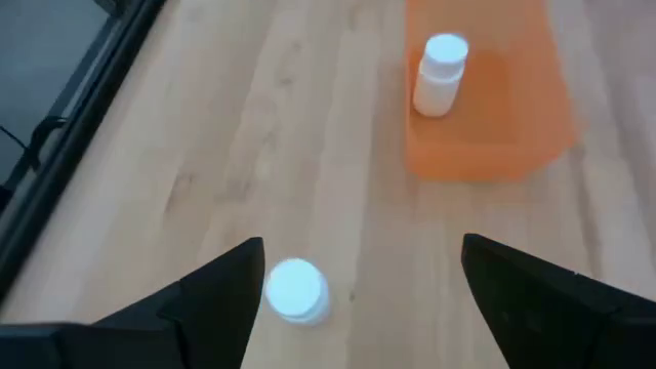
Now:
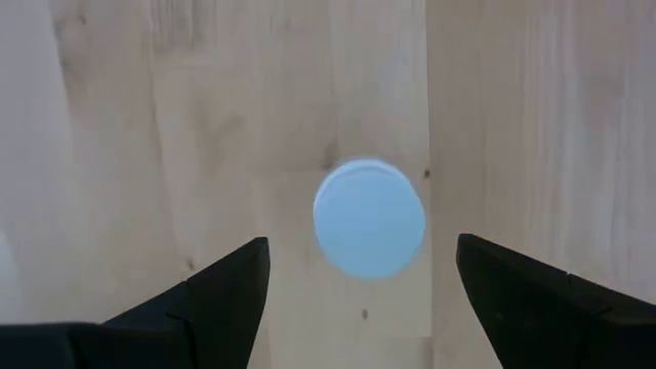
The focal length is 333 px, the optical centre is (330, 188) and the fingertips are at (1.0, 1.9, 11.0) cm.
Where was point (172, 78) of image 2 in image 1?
[224, 213]
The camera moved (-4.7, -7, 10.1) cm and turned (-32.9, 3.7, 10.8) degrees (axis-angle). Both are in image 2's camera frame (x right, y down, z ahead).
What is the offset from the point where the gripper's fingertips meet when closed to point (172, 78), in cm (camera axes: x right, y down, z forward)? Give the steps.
Same point in image 1: (224, 213)
Lens distortion: small
Corrected for the turn = (224, 213) rotated by (32.9, -3.7, -10.8) degrees = (173, 32)
Shift in y = 32 − 78 = -46 px
Pixels from centre = 32 − 188 = -156 px
Depth = (focal length × move down − pixels from centre × move ahead) ÷ shift = (333 × (-7) − (-156) × 10.1) ÷ (-46) = (-2331 − (-1575.6)) ÷ (-46) = -755.4 ÷ (-46) = 16.4 cm
Right of the camera = (x − centre x) × depth ÷ focal length = (172 − 330) × 16.4 ÷ 333 = -7.8 cm
Down from the camera = (y − centre y) × depth ÷ focal length = (78 − 188) × 16.4 ÷ 333 = -5.4 cm
Offset = (right, down, depth) − fingertips = (-7.8, -5.4, 16.4) − (1.0, 1.9, 11.0) = (-8.8, -7.3, 5.4) cm
Between the fingers? no
